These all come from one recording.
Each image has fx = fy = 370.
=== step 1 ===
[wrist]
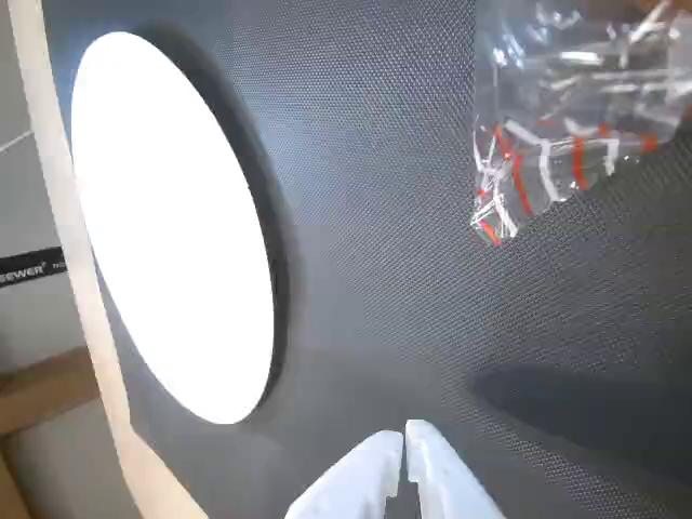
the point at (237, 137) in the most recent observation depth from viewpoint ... 14 cm.
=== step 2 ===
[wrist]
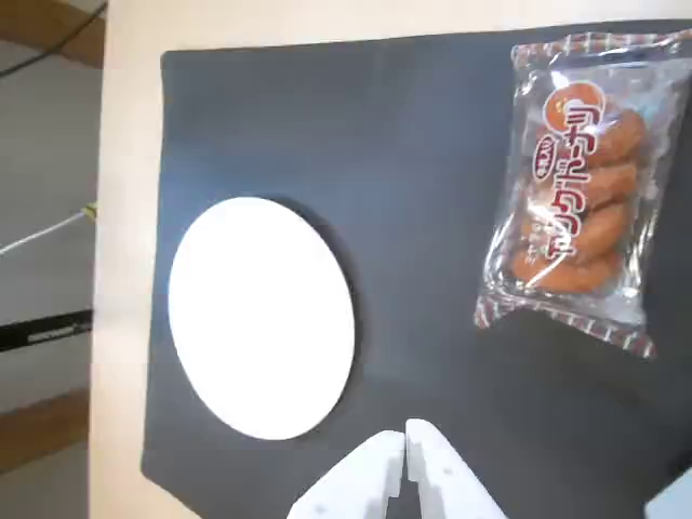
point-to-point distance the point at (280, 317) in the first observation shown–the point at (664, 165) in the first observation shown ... 13 cm.
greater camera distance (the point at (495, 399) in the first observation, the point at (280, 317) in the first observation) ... The point at (280, 317) in the first observation.
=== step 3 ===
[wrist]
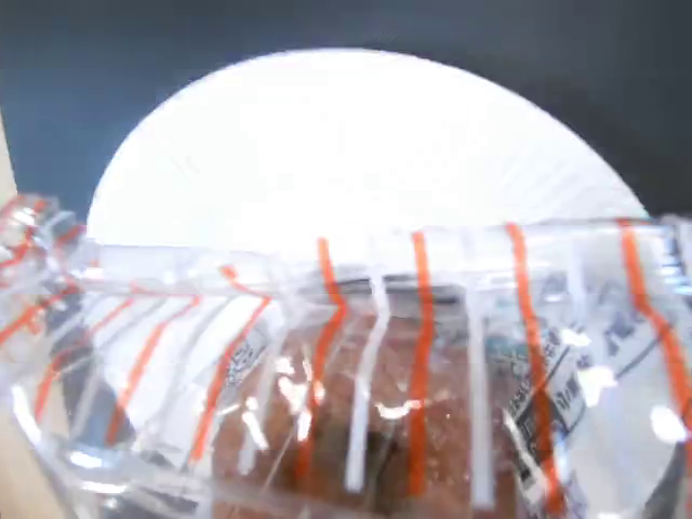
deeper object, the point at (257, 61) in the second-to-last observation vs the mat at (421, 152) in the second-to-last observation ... The point at (257, 61) in the second-to-last observation.
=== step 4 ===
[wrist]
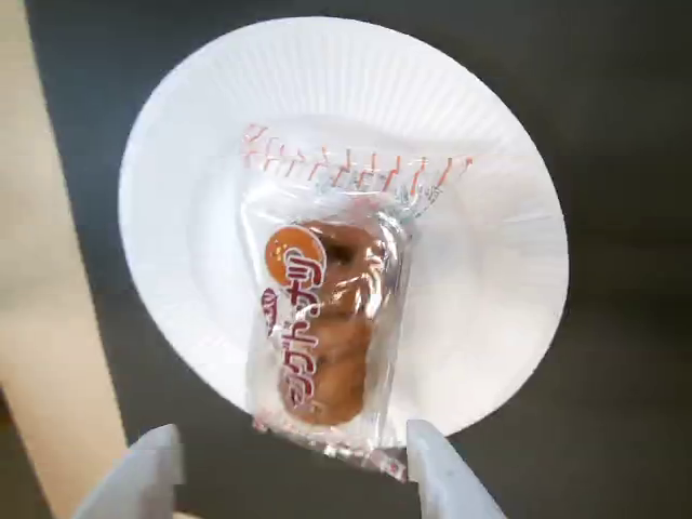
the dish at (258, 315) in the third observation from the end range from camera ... 32 cm.
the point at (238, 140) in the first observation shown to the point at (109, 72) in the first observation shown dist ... 9 cm.
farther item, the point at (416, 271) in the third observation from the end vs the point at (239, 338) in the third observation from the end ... The point at (239, 338) in the third observation from the end.
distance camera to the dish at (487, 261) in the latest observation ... 17 cm.
